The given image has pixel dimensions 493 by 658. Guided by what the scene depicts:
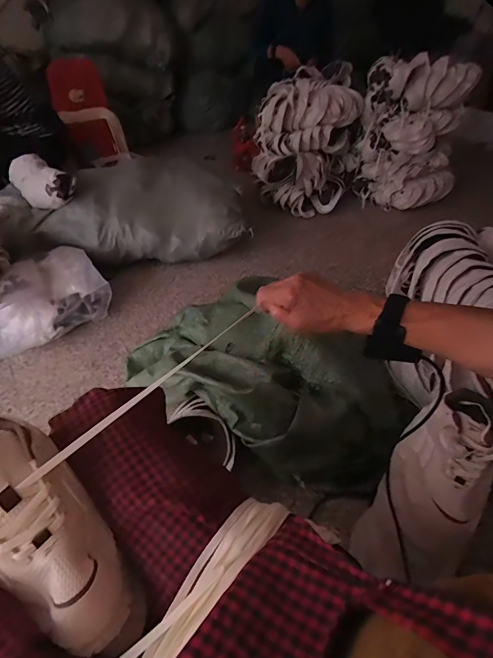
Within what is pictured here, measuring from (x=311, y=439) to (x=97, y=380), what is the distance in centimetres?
64.7

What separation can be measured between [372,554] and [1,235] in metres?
1.49

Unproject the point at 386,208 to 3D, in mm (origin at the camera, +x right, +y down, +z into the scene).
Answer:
(621, -536, 1656)

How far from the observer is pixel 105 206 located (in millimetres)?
1337

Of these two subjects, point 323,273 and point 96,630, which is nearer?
point 96,630

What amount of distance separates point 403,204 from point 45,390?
152.4 centimetres

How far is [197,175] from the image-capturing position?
1.38m

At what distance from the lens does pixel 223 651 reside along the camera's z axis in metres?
0.27

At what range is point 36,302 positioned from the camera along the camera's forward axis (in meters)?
1.10

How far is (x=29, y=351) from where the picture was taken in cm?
118.0

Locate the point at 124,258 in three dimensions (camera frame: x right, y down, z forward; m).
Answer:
(-0.435, -0.255, 1.366)

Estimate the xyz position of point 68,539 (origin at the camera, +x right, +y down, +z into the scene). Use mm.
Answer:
(-171, 201, 382)

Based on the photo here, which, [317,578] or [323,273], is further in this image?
[323,273]

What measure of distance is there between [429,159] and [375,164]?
219 millimetres

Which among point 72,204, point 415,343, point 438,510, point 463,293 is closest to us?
point 415,343

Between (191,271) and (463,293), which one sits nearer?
(463,293)

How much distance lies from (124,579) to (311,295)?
36.9cm

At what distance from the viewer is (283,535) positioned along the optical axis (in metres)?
0.34

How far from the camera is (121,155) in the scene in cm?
196.5

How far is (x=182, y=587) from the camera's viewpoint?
36.9 centimetres

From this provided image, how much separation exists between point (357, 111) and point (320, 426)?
1318 millimetres

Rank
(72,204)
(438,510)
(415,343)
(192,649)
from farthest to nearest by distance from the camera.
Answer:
(72,204), (438,510), (415,343), (192,649)

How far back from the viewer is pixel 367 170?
64.66 inches
